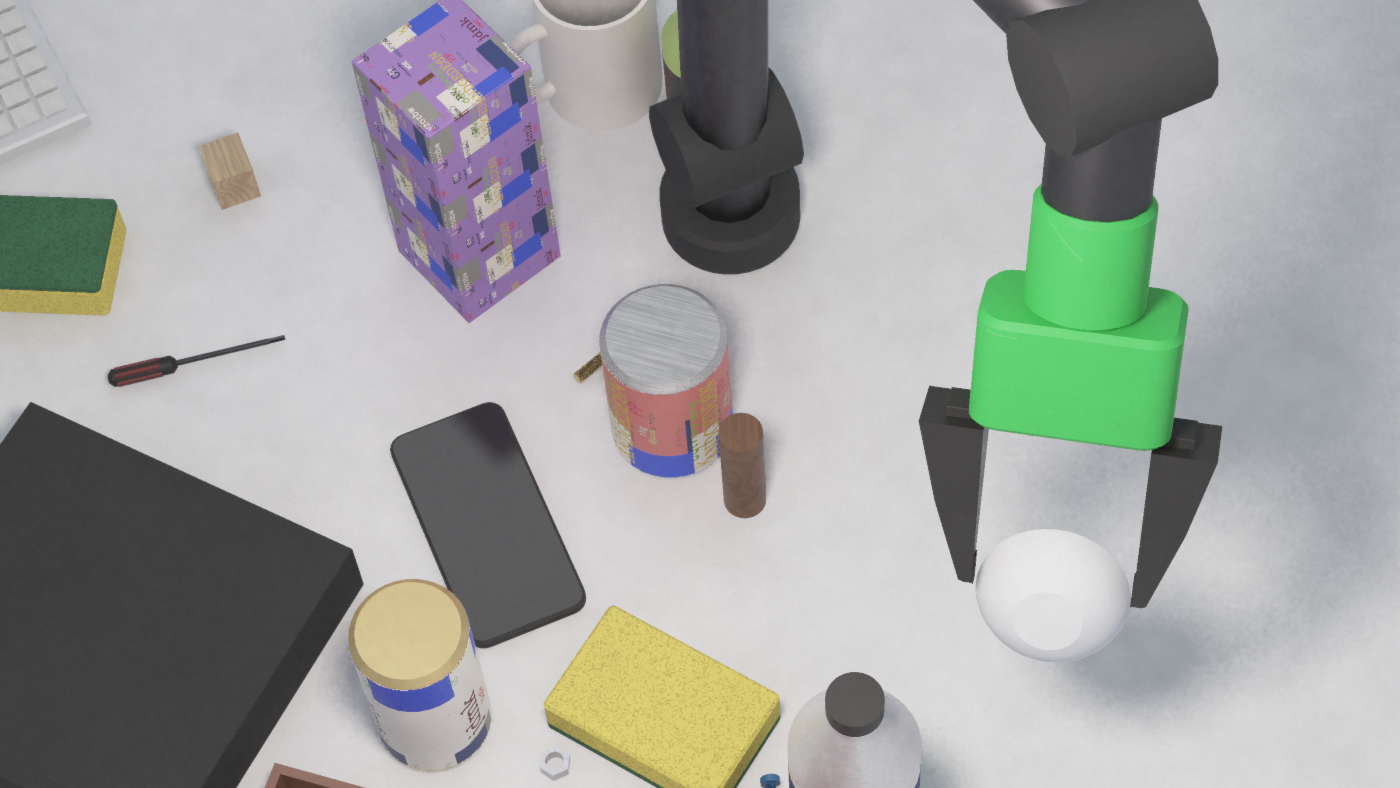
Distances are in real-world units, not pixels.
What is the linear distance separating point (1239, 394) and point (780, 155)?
1.030 ft

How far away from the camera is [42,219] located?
5.941ft

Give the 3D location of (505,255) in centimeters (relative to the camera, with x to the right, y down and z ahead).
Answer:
(-11.9, -8.5, 177.2)

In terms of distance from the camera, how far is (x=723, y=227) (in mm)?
1785

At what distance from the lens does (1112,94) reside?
1281 mm

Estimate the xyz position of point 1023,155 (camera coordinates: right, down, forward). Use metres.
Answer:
(0.206, -0.152, 1.844)

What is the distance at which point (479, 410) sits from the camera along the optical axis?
1759 millimetres

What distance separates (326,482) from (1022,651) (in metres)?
0.480

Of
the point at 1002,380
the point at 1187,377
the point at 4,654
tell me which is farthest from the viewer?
the point at 1187,377

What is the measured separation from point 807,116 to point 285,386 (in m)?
0.378

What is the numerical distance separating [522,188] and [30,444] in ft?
1.080

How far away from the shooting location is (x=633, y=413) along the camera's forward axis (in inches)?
65.99

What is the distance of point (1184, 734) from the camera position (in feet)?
5.391

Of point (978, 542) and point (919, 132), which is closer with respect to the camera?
point (978, 542)

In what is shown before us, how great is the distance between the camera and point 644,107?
1864mm

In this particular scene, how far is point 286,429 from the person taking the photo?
5.799 ft

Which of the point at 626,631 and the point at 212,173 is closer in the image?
the point at 626,631
